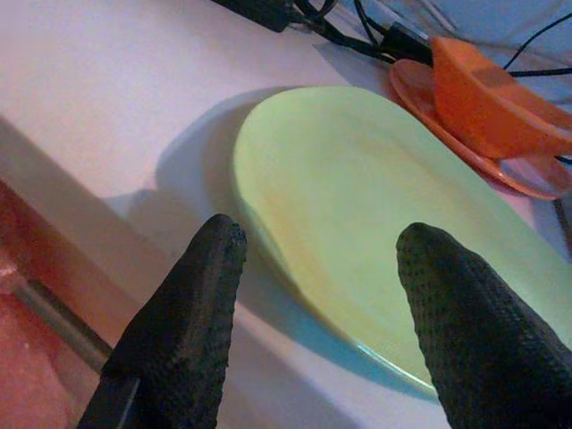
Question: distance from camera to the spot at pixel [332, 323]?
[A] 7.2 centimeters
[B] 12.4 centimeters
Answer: [B]

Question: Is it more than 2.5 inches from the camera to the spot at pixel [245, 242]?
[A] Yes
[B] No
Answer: [A]

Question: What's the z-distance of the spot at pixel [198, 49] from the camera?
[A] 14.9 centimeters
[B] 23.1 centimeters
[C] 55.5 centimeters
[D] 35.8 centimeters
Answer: [B]

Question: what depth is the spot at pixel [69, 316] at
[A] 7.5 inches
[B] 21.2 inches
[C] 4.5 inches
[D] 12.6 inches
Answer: [A]

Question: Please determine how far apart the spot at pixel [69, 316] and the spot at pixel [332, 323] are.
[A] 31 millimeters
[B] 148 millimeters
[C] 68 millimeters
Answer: [B]

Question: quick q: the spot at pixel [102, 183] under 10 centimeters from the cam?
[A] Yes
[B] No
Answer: [B]

